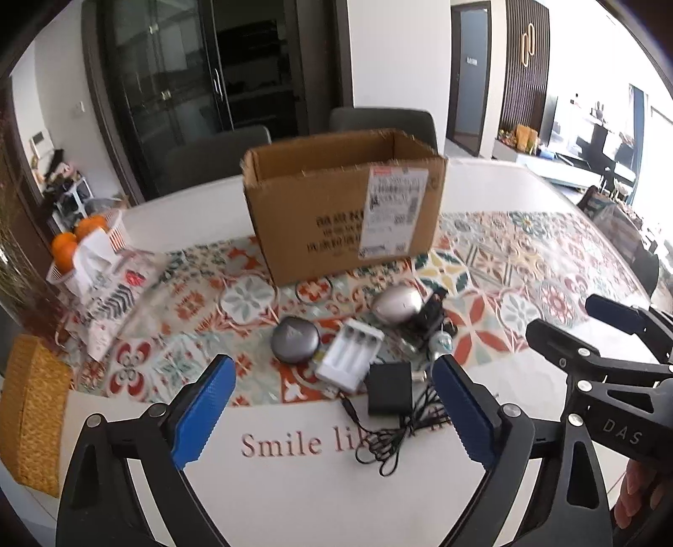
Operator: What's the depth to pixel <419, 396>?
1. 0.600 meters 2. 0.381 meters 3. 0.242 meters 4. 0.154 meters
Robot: 3. 0.242 meters
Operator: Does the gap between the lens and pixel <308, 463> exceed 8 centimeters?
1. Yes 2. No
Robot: 1. Yes
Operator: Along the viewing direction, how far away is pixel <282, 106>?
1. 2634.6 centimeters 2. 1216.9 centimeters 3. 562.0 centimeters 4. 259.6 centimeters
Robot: 4. 259.6 centimeters
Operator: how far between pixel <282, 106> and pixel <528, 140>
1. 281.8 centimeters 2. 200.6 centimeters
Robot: 1. 281.8 centimeters
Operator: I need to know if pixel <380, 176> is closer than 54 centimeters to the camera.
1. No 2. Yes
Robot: 2. Yes
